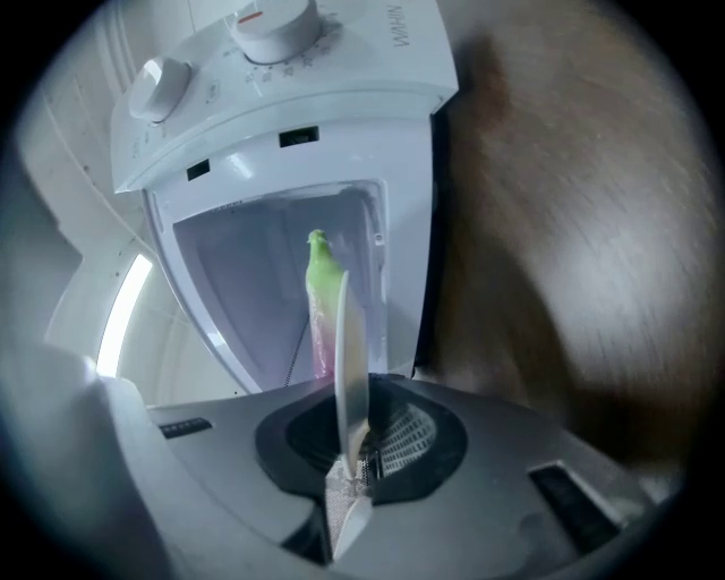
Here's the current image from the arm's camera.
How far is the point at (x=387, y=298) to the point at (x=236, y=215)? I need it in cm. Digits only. 20.4
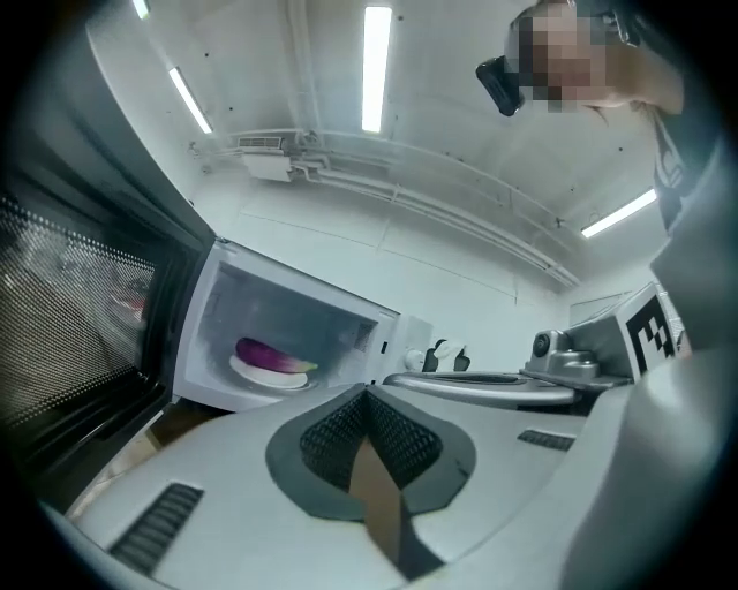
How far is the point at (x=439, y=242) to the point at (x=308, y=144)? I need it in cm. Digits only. 253.4
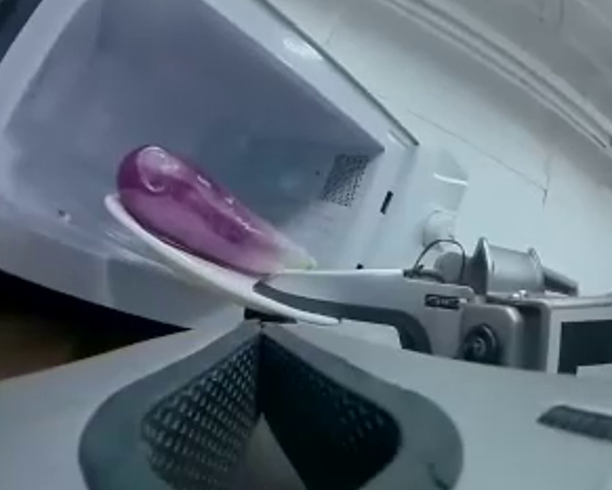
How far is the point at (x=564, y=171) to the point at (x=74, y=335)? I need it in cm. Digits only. 378.4
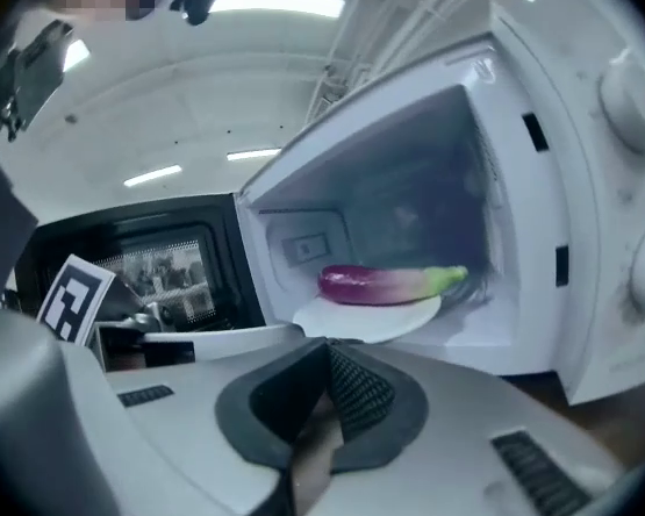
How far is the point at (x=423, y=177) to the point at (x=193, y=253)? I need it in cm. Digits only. 40.3
